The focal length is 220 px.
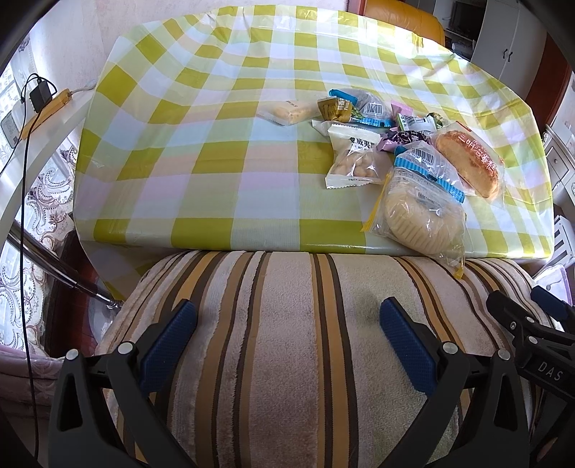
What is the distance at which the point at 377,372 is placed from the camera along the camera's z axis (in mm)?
82

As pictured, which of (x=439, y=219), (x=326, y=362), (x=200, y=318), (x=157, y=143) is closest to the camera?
(x=326, y=362)

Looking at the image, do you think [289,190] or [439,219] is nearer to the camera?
[439,219]

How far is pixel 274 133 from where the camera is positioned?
24.9cm

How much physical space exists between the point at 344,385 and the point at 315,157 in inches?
8.43

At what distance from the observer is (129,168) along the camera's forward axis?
216 millimetres

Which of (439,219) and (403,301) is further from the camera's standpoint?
(439,219)

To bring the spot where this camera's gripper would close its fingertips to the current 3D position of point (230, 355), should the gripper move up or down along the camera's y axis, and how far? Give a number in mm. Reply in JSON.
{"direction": "down", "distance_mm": 19}

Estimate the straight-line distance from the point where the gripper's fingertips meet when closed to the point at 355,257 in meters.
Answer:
0.060

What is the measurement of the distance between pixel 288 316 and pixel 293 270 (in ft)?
0.112

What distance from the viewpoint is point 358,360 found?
88mm

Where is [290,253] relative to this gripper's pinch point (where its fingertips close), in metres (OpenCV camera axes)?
(0.002, -0.025, 0.029)

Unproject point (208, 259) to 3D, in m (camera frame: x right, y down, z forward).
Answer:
(-0.060, 0.015, 0.159)

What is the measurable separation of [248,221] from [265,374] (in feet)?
0.426

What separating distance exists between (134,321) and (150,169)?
183 mm

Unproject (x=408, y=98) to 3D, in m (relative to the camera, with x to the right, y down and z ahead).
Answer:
(0.259, -0.305, 0.356)

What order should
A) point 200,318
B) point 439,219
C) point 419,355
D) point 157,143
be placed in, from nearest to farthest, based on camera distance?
point 419,355, point 200,318, point 439,219, point 157,143

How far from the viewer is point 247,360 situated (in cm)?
8.9

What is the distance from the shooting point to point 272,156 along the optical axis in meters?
0.227

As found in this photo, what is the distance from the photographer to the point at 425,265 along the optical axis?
5.81 inches

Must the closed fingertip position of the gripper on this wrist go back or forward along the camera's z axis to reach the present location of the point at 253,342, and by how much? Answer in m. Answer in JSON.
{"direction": "back", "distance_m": 0.034}

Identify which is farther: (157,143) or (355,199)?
(157,143)

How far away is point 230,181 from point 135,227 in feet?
0.352

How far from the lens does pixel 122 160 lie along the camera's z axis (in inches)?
8.61

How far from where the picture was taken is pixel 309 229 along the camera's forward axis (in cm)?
18.5

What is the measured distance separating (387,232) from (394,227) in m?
0.011

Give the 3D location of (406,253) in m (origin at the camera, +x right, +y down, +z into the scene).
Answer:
(0.105, 0.012, 0.177)
